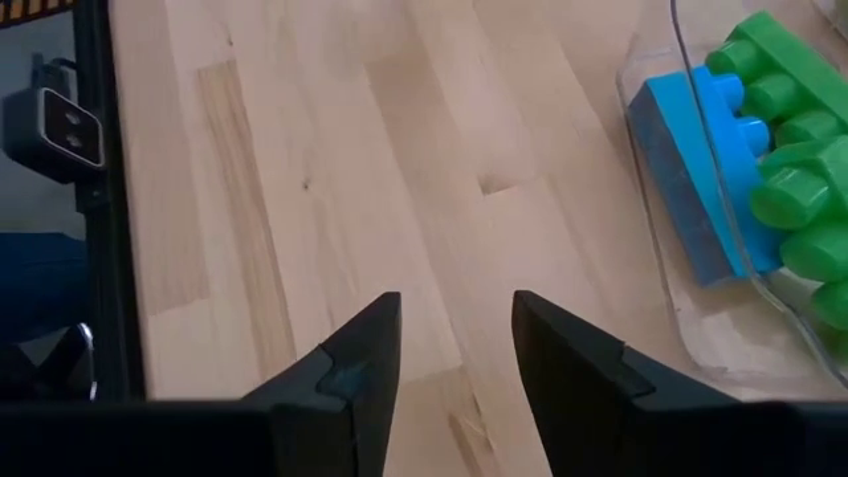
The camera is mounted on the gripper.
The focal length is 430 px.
Prompt: Left of the end effector or right of it, where's the blue block?
Response: right

Prompt: How much more must the gripper move forward for its fingers to be level with the blue block?
Response: 16.7 cm

